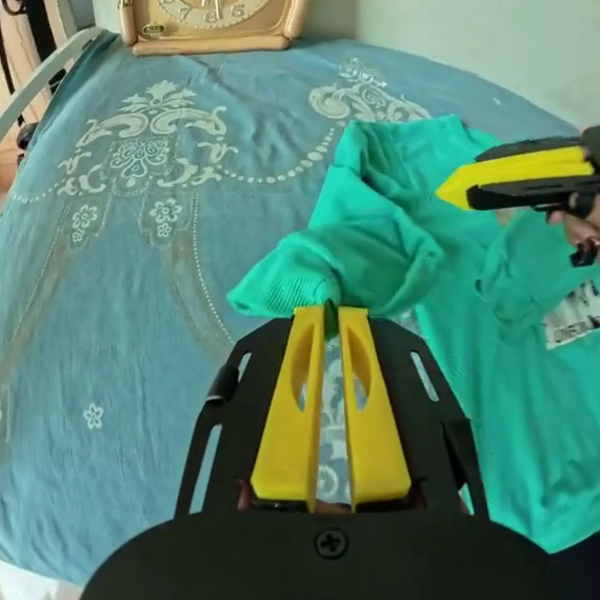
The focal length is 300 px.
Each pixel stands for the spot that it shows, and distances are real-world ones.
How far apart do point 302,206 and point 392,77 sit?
505 mm

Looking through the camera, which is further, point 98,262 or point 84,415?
point 98,262

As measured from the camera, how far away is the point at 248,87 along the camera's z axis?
1.690 feet

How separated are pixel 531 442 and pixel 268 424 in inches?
17.42

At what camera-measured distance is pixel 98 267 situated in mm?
347

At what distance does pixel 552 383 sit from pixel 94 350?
653mm

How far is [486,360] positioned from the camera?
0.351 meters

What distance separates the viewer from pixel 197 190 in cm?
40.9

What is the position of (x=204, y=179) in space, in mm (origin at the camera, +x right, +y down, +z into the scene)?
(-145, -180, 417)

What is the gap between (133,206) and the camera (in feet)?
1.269

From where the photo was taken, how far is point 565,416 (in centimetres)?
32.9

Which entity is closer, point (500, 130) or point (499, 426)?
point (499, 426)

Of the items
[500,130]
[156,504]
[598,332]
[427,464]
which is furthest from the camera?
[500,130]

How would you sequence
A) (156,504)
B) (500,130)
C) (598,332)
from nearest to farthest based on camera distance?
(156,504), (598,332), (500,130)

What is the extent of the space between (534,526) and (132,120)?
0.947 metres

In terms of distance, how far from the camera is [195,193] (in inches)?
16.00

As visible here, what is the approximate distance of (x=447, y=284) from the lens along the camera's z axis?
38.9 cm

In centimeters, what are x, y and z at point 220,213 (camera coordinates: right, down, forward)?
(-11.1, -12.0, 39.8)

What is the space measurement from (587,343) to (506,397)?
27.0 cm

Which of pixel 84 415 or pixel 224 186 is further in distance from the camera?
pixel 224 186

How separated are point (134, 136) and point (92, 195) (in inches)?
5.48

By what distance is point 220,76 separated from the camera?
524 millimetres

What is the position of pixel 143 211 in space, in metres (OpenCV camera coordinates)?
(-0.224, -0.128, 0.386)
